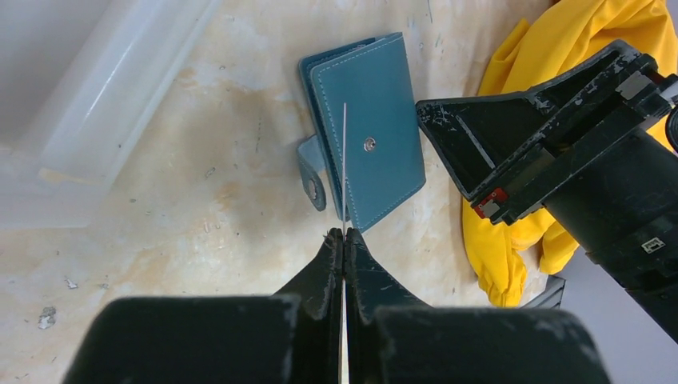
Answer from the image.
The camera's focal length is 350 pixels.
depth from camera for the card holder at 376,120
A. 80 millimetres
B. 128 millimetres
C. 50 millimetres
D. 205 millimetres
D. 205 millimetres
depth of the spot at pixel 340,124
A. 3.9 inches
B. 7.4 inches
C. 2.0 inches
B. 7.4 inches
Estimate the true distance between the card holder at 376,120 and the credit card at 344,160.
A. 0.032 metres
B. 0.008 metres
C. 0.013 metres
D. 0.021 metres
A. 0.032 metres
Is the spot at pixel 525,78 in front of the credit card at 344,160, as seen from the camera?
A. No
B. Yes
A. No
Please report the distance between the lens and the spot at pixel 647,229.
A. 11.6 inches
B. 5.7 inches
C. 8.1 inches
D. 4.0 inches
B. 5.7 inches
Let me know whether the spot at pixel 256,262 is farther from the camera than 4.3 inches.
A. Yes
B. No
A. Yes
